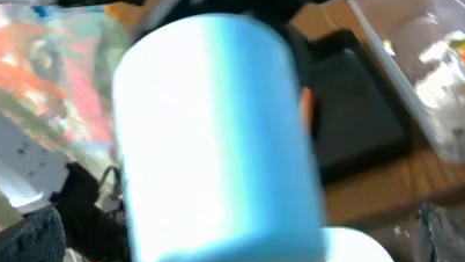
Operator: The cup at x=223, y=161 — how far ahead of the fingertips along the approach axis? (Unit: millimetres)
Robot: That'd be 21 millimetres.
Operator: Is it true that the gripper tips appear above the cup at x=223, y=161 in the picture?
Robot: No.
